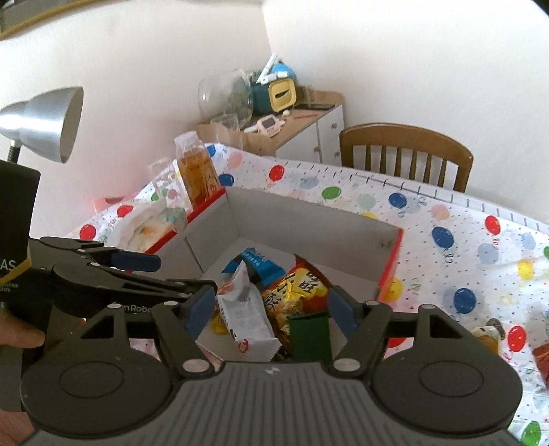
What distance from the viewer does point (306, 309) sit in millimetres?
265

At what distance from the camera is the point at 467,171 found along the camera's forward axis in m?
0.572

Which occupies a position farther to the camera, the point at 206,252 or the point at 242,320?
the point at 206,252

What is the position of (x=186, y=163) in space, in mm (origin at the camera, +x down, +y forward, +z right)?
(-119, 436, -154)

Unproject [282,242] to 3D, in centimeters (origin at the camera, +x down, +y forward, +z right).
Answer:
(2.0, 39.4, 1.7)

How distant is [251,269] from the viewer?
34.4cm

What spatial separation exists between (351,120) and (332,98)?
13.5 cm

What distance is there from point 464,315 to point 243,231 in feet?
1.213

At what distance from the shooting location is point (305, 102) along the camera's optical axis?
3.432 ft

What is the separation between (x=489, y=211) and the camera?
37.6cm

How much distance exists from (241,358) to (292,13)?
1272 mm

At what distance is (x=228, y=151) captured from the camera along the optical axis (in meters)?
0.639

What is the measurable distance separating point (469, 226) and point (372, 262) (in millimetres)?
239

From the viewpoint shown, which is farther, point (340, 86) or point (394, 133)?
point (340, 86)

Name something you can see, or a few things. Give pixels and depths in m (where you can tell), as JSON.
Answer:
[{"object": "blue packet", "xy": [256, 262], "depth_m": 0.352}, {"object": "desk lamp", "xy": [45, 127]}, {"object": "dark green pack", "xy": [309, 335], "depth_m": 0.247}, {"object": "red-and-yellow chip bag", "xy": [299, 292], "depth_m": 0.276}, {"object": "orange drink bottle", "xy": [197, 172], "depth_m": 0.442}]

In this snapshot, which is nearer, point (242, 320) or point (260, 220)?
point (242, 320)

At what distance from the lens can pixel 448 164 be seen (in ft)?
2.204

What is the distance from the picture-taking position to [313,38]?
2.957 feet
